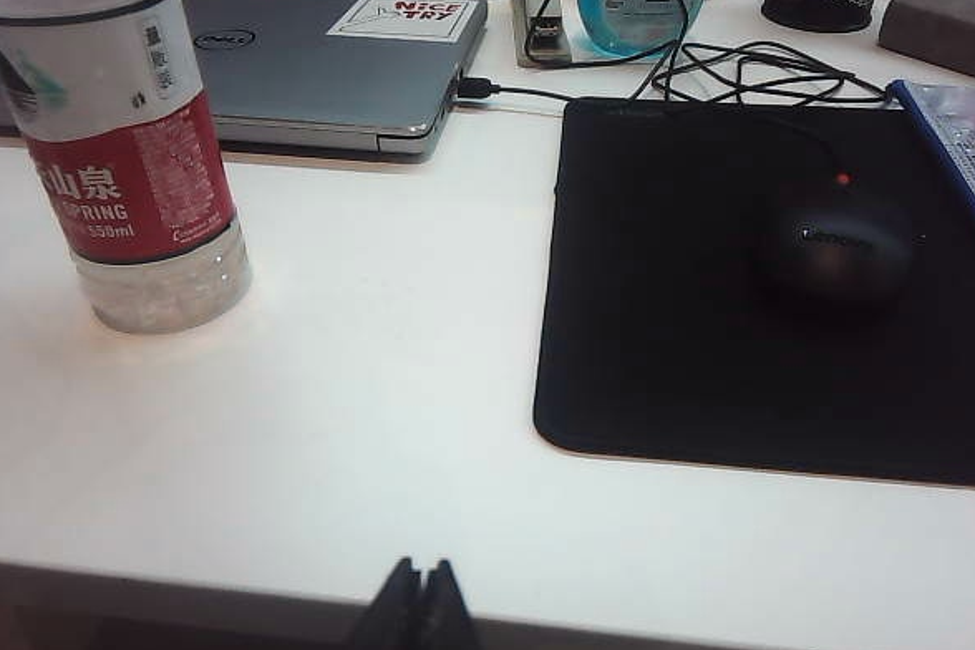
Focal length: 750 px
Would the gripper still be short of the laptop seen at x=314, y=60 after advancing 0.7 m in the direction it points?
A: Yes B: No
Answer: B
Please report the left/right offset of the laptop seen at x=314, y=60 from the gripper.
A: 0.12 m right B: 0.12 m left
Answer: B
